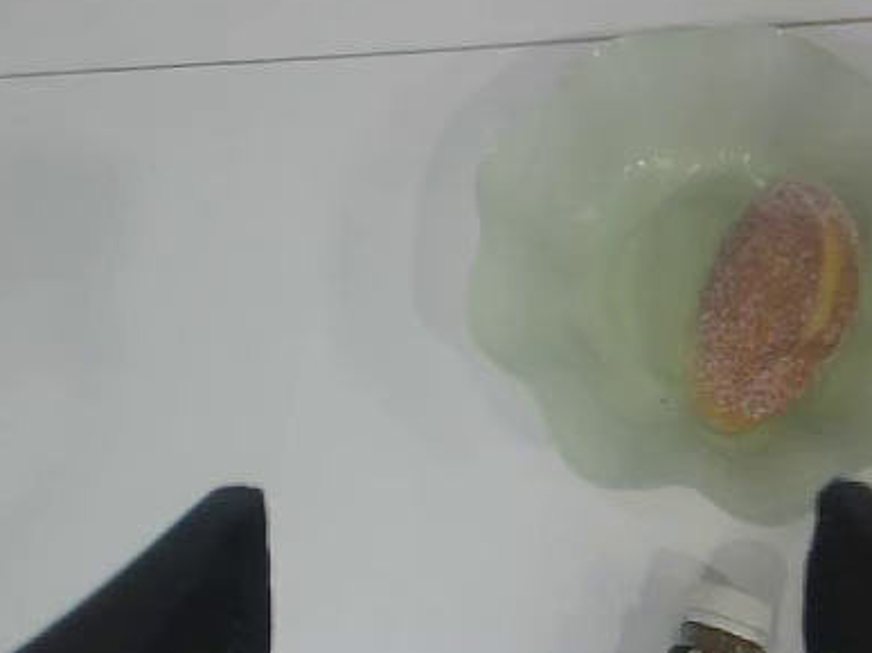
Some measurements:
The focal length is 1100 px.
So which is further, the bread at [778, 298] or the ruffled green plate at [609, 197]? ruffled green plate
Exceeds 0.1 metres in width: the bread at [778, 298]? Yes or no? no
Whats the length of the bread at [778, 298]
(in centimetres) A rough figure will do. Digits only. 11
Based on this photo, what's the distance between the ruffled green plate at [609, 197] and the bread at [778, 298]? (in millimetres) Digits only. 106
